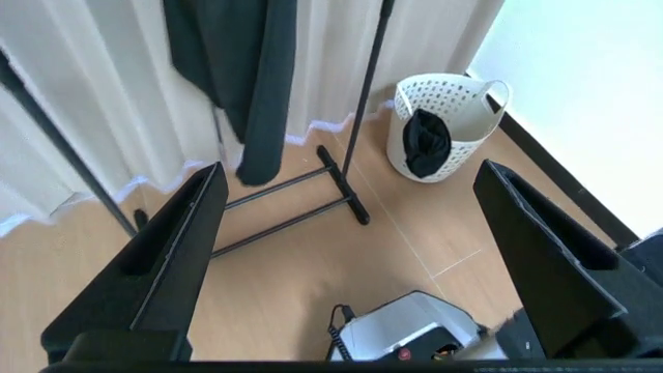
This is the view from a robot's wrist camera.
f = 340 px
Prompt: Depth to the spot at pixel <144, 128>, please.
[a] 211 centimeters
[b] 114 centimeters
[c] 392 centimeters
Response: [b] 114 centimeters

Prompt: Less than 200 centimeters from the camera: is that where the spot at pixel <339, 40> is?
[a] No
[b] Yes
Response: [b] Yes

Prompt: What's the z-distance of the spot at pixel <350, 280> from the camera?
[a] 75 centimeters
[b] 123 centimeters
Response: [b] 123 centimeters

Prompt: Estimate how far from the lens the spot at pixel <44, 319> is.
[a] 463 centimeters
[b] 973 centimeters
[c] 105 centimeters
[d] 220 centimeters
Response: [c] 105 centimeters

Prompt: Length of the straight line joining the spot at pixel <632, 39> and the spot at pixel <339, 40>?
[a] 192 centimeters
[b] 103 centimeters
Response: [b] 103 centimeters

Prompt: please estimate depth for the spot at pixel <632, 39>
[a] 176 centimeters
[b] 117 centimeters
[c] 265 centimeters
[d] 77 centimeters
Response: [b] 117 centimeters

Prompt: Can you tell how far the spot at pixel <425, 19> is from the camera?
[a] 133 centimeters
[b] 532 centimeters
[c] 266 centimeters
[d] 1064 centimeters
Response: [a] 133 centimeters

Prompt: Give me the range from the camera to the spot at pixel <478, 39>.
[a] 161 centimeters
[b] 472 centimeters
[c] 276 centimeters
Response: [a] 161 centimeters

